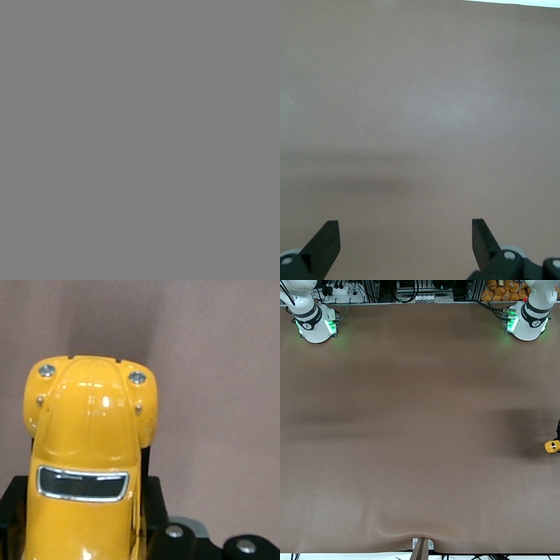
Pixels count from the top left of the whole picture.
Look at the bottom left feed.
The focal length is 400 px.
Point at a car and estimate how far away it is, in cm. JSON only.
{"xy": [91, 460], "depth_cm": 13.3}
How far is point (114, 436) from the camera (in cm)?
13.4
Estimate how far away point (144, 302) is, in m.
0.23
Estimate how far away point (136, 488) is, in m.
0.14
